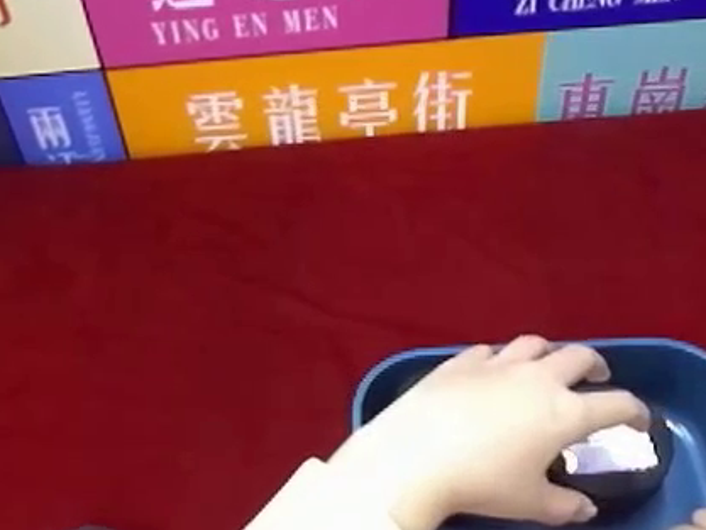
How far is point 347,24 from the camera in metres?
0.789

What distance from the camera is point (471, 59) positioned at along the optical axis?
829mm

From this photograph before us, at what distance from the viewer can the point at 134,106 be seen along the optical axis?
836 millimetres

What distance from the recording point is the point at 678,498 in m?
0.589

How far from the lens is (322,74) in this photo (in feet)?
2.711

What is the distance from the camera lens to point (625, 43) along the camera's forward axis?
0.826 meters

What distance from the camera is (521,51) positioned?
0.824 m

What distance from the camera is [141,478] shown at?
611 mm

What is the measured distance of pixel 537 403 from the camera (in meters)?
0.449
